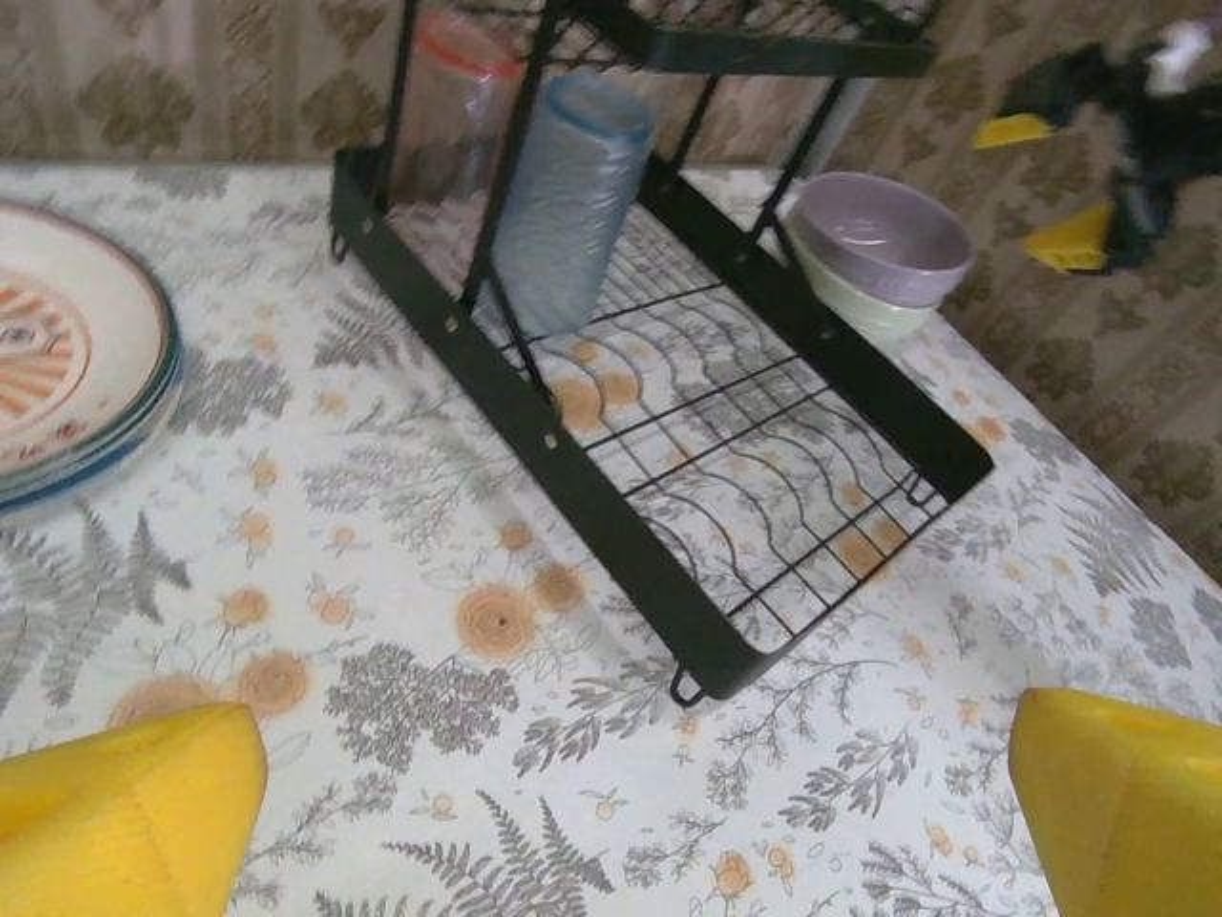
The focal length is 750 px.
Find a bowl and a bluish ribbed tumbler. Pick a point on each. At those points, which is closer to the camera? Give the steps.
Bowl: at (881, 234), depth: about 69.4 cm
Bluish ribbed tumbler: at (583, 161), depth: about 41.6 cm
Compare the depths: 41.6 < 69.4
Closer to the camera: bluish ribbed tumbler
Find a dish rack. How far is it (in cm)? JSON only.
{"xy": [736, 383], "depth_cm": 55.4}
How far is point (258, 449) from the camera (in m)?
0.393
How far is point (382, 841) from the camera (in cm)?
29.8
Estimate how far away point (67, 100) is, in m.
0.481
